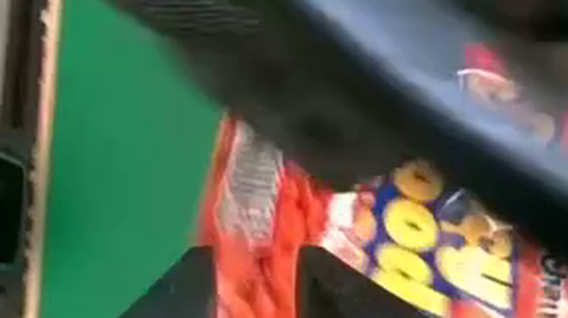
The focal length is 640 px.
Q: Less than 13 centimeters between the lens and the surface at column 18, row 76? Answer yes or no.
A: no
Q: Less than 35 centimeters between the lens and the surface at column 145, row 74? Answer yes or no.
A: yes
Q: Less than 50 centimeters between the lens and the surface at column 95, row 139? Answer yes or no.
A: yes
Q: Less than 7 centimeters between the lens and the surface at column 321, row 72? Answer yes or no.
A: no
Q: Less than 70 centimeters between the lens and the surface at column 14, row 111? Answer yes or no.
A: yes
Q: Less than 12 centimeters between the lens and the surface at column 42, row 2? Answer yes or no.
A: no
